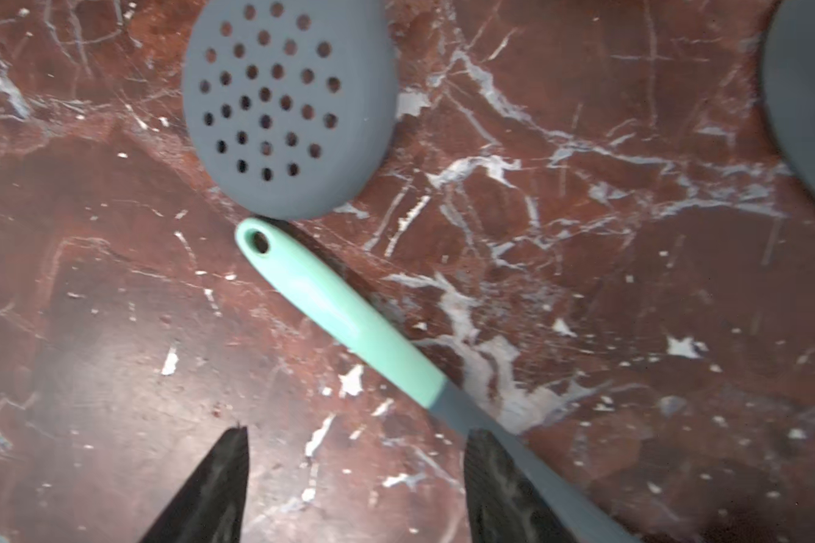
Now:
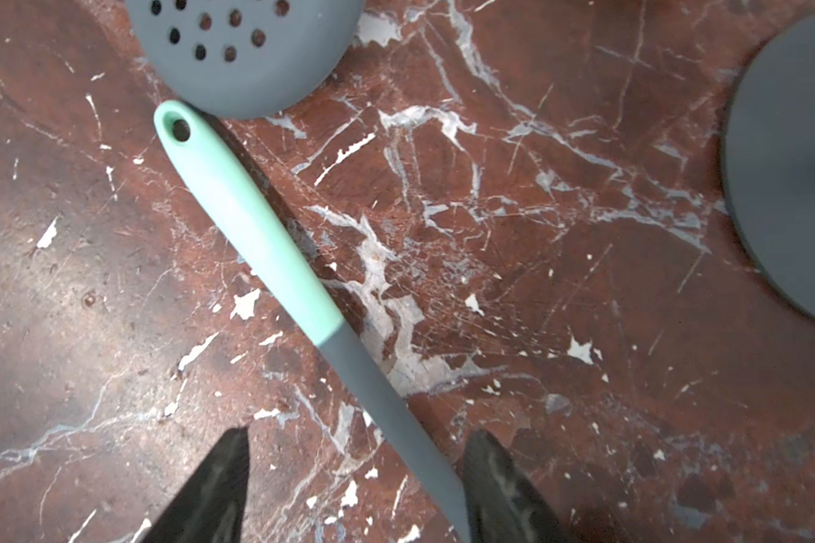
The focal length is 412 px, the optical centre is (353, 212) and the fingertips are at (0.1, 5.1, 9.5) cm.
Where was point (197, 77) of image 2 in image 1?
[268, 194]
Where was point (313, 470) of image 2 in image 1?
[451, 525]
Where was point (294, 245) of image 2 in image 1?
[381, 317]
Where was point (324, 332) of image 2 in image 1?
[431, 391]
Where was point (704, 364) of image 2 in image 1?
out of view
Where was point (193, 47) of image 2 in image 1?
[259, 172]
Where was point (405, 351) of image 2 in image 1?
[509, 390]
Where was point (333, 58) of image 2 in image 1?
[383, 148]
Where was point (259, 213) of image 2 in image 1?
[344, 297]
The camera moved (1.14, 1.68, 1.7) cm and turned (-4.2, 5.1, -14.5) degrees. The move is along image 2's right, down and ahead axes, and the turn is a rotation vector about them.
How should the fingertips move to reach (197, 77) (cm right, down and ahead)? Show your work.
Same point in image 1: (268, 194)
Lens distortion: small, but non-square pixels can throw off triangulation
Depth by eye ≈ 15.3 cm
Right of the camera ≈ -5.8 cm
Down from the camera ≈ -4.7 cm
Offset = (right, down, depth) − fingertips = (-5.8, -4.7, 15.3) − (0.1, 5.1, 9.5) = (-5.9, -9.8, 5.8) cm
Is that point where the fingertips would close? no
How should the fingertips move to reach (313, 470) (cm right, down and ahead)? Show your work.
Same point in image 1: (451, 525)
Lens distortion: small, but non-square pixels can throw off triangulation
Depth by eye ≈ 16.5 cm
Right of the camera ≈ -1.6 cm
Down from the camera ≈ 9.6 cm
Offset = (right, down, depth) − fingertips = (-1.6, 9.6, 16.5) − (0.1, 5.1, 9.5) = (-1.7, 4.5, 7.0) cm
Is that point where the fingertips would close? no
